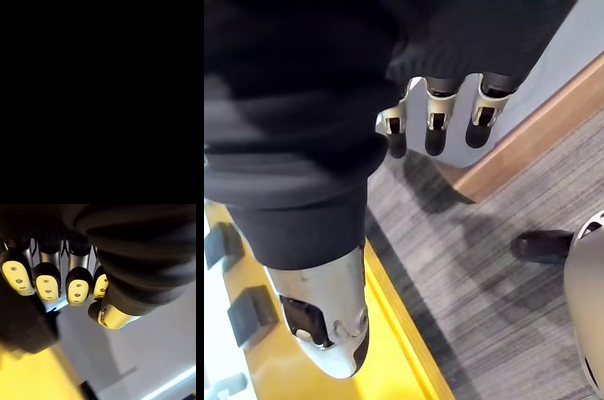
**Question:** How far is the housing at pixel 0,307 from point 116,359?
**Answer:** Around 41 inches.

**Question:** Which of these two is further from the camera: the housing at pixel 0,307, point 29,382?
**Answer:** I'd go with point 29,382.

**Question:** How far back is point 36,278 relative to point 164,302, as seen by the camera?
**Answer:** Close to 1 inch.

**Question:** Compute the norm of the vector from point 91,354 to point 29,382.
**Answer:** Just about 32 inches.

**Question:** Camera distance of point 116,359?
**Answer:** That's 41 inches.

